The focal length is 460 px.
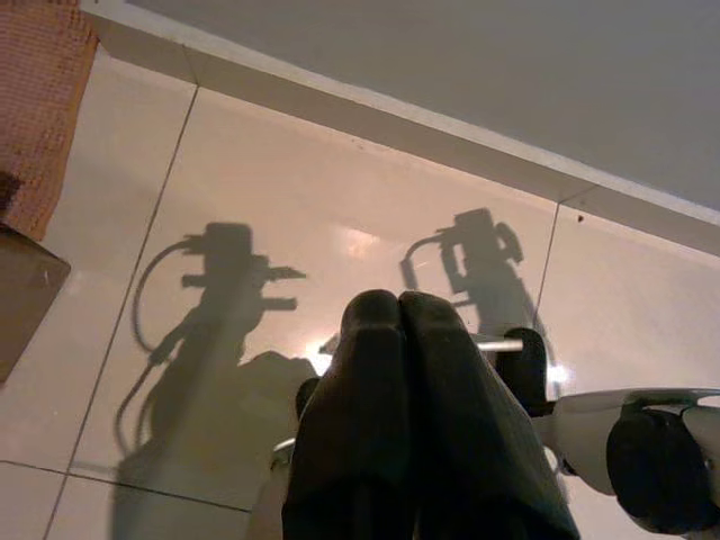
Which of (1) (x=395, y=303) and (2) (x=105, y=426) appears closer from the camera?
(1) (x=395, y=303)

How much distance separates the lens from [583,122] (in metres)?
0.52

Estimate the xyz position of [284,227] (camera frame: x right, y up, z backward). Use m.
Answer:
(-0.114, 0.061, -0.645)

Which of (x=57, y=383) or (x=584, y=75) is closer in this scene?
(x=584, y=75)

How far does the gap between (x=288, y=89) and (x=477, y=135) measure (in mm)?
254

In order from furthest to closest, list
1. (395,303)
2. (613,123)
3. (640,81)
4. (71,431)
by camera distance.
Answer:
(71,431), (613,123), (640,81), (395,303)

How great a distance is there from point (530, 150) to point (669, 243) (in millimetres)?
343

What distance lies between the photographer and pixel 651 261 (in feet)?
2.45

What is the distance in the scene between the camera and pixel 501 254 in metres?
0.70

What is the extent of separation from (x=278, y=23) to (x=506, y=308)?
0.50 meters

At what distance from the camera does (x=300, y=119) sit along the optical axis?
65.9 cm

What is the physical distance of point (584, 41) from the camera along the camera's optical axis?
0.40 meters

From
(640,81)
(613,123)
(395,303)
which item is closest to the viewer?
(395,303)

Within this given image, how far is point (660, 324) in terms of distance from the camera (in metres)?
0.74

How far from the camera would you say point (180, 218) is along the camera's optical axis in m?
0.62

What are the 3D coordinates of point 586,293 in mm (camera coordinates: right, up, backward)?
(354, -35, -723)

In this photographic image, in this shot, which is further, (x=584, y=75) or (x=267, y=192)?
(x=267, y=192)

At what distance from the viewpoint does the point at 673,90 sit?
0.43 metres

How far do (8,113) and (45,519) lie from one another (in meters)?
0.52

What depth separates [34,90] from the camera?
58.0cm

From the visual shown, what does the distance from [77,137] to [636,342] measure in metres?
0.89

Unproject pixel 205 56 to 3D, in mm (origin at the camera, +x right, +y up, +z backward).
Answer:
(-197, 265, -557)

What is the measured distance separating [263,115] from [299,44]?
0.521 feet
